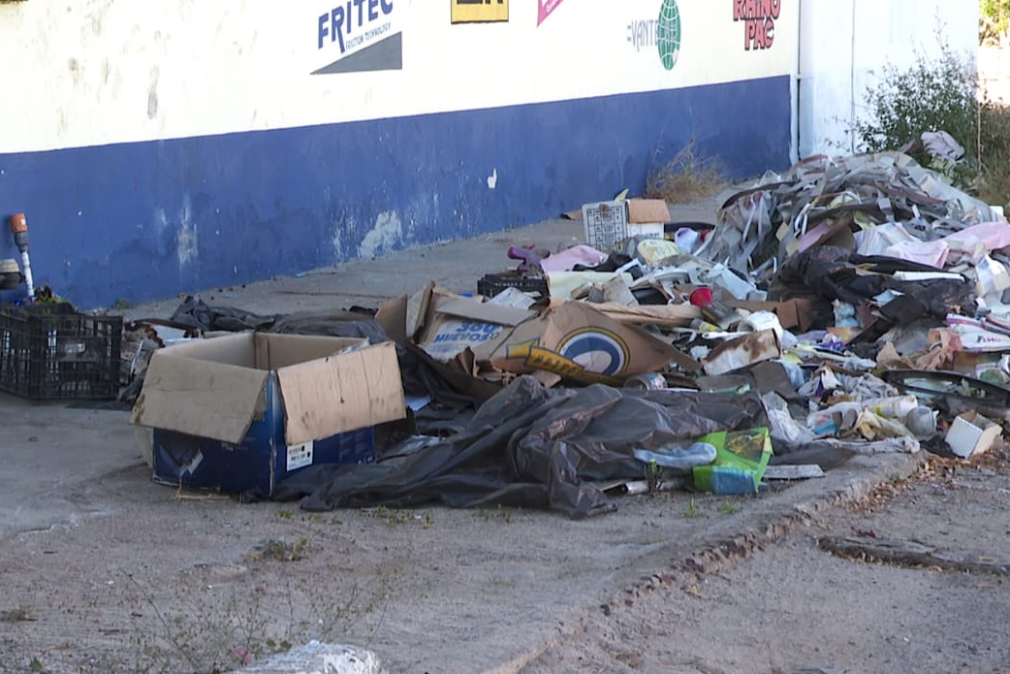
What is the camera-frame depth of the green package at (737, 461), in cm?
621.9
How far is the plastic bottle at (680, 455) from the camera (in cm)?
621.5
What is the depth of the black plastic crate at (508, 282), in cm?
921.1
